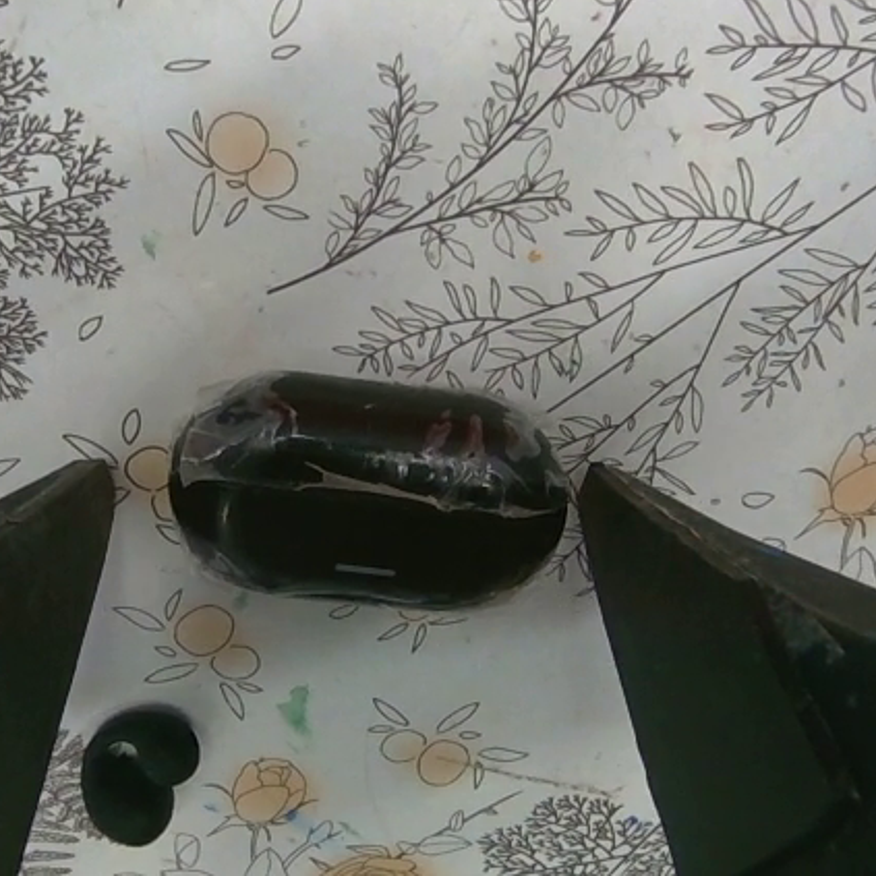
Query: Hey, is the black earbud at pixel (143, 752) within 3.6 centimetres of your fingertips right now? (yes/no)
Result: no
